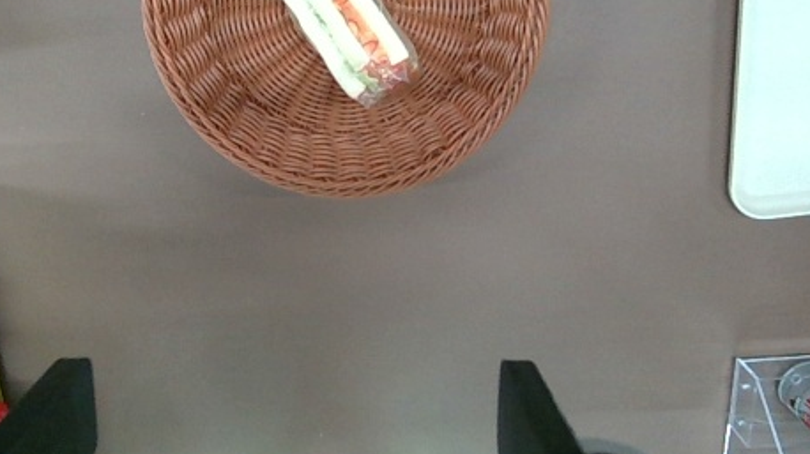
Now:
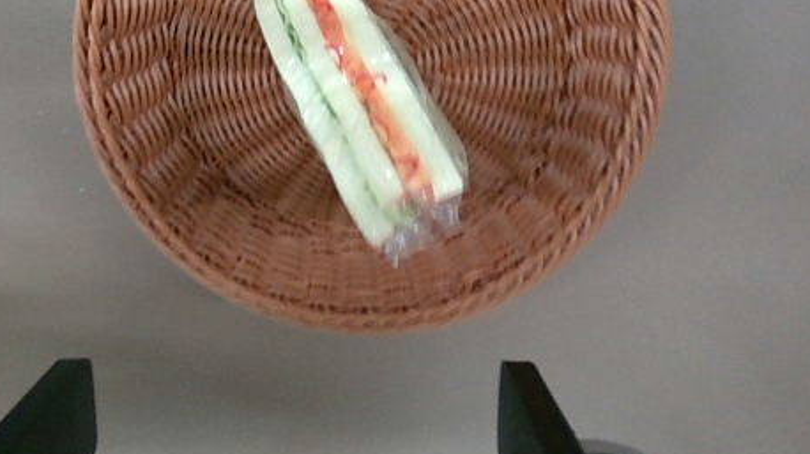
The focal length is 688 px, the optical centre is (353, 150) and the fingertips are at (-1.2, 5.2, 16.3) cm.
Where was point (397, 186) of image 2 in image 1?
[365, 58]
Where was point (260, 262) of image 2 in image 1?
[278, 150]
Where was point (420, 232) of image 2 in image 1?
[383, 89]
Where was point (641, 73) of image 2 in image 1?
out of view
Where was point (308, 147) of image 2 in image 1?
[307, 61]
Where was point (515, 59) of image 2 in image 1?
out of view
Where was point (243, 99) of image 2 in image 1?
[259, 32]
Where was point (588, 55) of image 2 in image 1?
out of view
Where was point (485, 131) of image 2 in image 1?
[433, 44]
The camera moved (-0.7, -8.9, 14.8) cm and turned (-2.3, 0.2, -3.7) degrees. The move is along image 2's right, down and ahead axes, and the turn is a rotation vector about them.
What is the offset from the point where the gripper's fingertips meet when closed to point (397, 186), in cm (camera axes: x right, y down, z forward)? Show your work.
Match in image 1: (365, 58)
Lens distortion: small
With the camera's turn undone = (365, 58) rotated by (2.3, -0.2, 3.7) degrees = (370, 31)
Parallax in y = 31 - 186 = -155 px
Pixels from centre = 31 - 150 = -119 px
Depth = (focal length * move down - pixels from centre * move ahead) / parallax = (688 * (-8.9) - (-119) * 14.8) / (-155) = (-6123.2 - (-1761.2)) / (-155) = -4362 / (-155) = 28.1 cm
Right of the camera = (x - centre x) * depth / focal length = (397 - 353) * 28.1 / 688 = 1.8 cm
Down from the camera = (y - centre y) * depth / focal length = (186 - 150) * 28.1 / 688 = 1.5 cm
From the fingertips = (right, down, depth) - fingertips = (1.8, 1.5, 28.1) - (-1.2, 5.2, 16.3) = (3.0, -3.7, 11.8) cm
If I closed now, would that point be between the fingertips? no
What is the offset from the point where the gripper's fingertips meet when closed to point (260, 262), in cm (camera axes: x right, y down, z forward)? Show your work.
Match in image 1: (278, 150)
Lens distortion: small
With the camera's turn undone = (278, 150) rotated by (2.3, -0.2, 3.7) degrees = (277, 117)
Parallax in y = 117 - 262 = -145 px
Pixels from centre = 117 - 150 = -33 px
Depth = (focal length * move down - pixels from centre * move ahead) / parallax = (688 * (-8.9) - (-33) * 14.8) / (-145) = (-6123.2 - (-488.4)) / (-145) = -5634.8 / (-145) = 38.9 cm
Right of the camera = (x - centre x) * depth / focal length = (260 - 353) * 38.9 / 688 = -5.3 cm
Down from the camera = (y - centre y) * depth / focal length = (262 - 150) * 38.9 / 688 = 6.3 cm
From the fingertips = (right, down, depth) - fingertips = (-5.3, 6.3, 38.9) - (-1.2, 5.2, 16.3) = (-4.1, 1.1, 22.6) cm
If I closed now, would that point be between the fingertips? no
